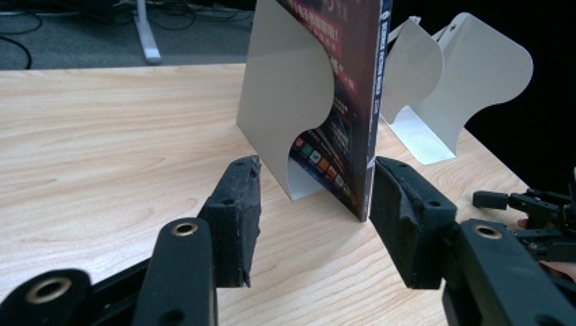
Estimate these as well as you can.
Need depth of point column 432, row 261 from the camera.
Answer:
approx. 7.5 cm
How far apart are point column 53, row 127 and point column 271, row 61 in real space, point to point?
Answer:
approx. 24.5 cm
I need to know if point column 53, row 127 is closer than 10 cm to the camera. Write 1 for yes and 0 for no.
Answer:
0
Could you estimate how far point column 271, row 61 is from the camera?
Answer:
approx. 28.8 cm
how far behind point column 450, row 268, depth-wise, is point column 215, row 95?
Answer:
approx. 35.0 cm
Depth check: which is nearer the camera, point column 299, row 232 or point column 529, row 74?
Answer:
point column 299, row 232
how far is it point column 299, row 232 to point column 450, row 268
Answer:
approx. 24.8 cm
